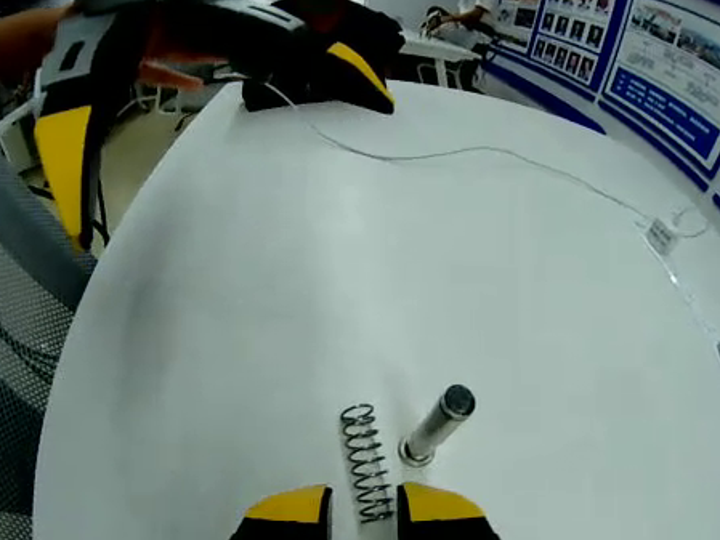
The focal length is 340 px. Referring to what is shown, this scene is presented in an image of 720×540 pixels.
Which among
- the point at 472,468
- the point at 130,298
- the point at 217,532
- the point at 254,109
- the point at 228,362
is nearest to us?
the point at 217,532

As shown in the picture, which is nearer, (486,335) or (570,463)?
(570,463)

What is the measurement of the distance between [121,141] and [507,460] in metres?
3.41

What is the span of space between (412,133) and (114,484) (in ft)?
1.45

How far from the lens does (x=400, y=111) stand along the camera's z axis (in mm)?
469

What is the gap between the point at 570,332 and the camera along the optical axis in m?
0.19

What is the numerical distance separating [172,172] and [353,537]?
0.35 metres

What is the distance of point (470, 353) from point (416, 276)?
2.46 inches

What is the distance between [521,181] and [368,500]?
13.90 inches

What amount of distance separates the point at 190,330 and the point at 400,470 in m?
0.13

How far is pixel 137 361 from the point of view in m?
0.15

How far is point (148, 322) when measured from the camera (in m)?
0.17

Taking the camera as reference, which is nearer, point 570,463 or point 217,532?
point 217,532

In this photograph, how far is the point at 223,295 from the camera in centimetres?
19.2

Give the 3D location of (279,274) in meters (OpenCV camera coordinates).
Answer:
(-0.050, 0.002, 0.207)

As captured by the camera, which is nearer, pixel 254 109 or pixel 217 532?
pixel 217 532

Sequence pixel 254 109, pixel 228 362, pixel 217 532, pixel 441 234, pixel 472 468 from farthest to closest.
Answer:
1. pixel 254 109
2. pixel 441 234
3. pixel 228 362
4. pixel 472 468
5. pixel 217 532

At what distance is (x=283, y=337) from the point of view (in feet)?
0.57

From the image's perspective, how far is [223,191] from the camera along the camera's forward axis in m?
0.28

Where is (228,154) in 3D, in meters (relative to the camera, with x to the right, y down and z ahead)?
(-0.138, -0.128, 0.328)

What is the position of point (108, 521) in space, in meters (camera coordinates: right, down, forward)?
(-0.120, 0.108, 0.090)

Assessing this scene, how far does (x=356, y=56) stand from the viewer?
154 millimetres

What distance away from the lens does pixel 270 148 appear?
1.114 ft
